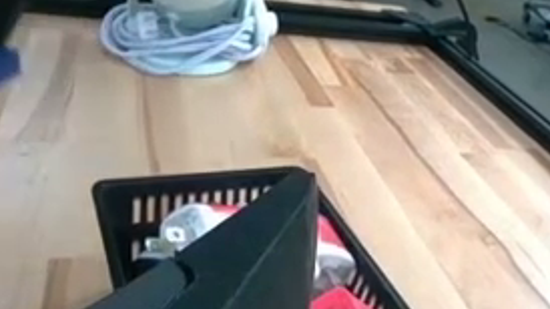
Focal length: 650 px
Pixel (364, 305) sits 27.4 cm from the camera.
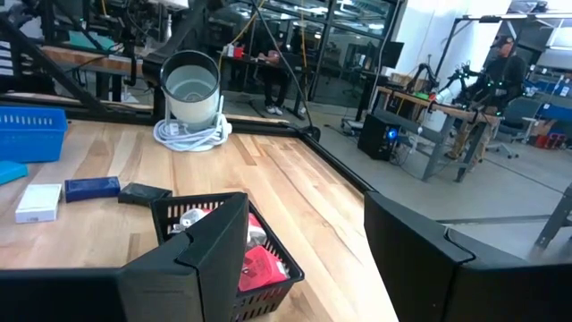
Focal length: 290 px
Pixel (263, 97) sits 433.5 cm from the camera.
